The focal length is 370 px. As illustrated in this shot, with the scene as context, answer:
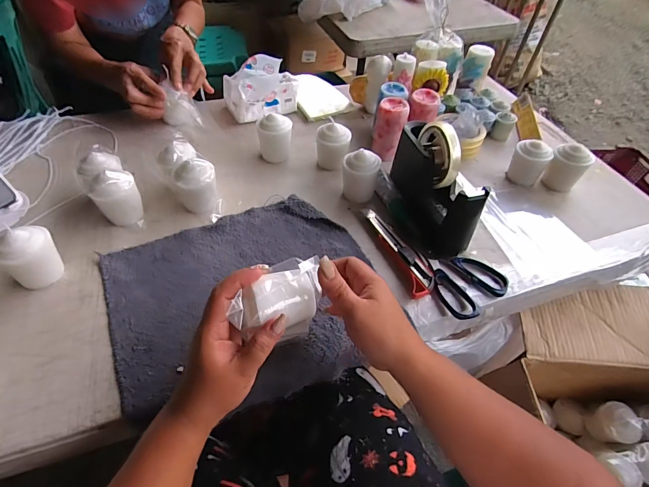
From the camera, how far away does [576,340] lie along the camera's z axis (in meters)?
0.556

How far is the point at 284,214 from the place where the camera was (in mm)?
548

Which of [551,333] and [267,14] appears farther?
[267,14]

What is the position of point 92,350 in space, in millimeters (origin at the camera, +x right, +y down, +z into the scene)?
(-251, 116, 401)

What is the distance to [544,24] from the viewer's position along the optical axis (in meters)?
2.055

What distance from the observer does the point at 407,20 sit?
1.139 m

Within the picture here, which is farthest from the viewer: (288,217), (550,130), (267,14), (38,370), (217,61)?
(267,14)

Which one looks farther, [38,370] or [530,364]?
[530,364]

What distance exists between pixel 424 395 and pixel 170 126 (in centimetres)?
63.3

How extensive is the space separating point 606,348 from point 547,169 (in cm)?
29.6

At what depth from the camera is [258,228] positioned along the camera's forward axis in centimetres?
52.8

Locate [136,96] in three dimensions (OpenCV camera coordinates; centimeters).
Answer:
(-32.1, -25.2, 63.3)

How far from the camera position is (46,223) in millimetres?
511

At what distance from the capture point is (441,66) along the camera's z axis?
27.21 inches

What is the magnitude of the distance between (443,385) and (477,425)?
0.131 ft

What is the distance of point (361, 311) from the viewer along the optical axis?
1.030ft

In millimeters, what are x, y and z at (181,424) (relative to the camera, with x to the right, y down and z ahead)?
(-117, 147, 301)

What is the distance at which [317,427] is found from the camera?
1.689ft

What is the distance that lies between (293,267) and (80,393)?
25.0 centimetres

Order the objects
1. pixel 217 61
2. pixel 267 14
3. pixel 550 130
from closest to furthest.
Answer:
1. pixel 550 130
2. pixel 217 61
3. pixel 267 14

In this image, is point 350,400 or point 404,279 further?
point 350,400

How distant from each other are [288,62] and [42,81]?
1.089m

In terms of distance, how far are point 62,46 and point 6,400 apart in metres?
0.711
